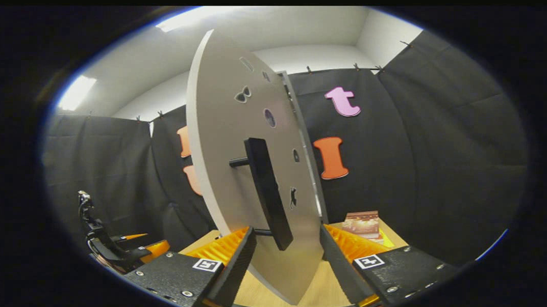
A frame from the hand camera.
### How far away from the viewer does the spot at pixel 350,277 sit, in centimetres? Leave out the unit.
5.8

### I'm checking: the spot at pixel 351,203 further than 58 cm from the camera? Reply YES or NO.
YES

### The spot at pixel 367,243 or the spot at pixel 374,127: which one is nearer the camera?
spot at pixel 367,243

### How far does the camera sit from the spot at pixel 370,202, in centimetres? Leave out the unit.
87.9

### Please compute the straight-line distance between the spot at pixel 351,203 and the spot at pixel 350,277. Measure in centimetres. Leave out the unit.
100.8

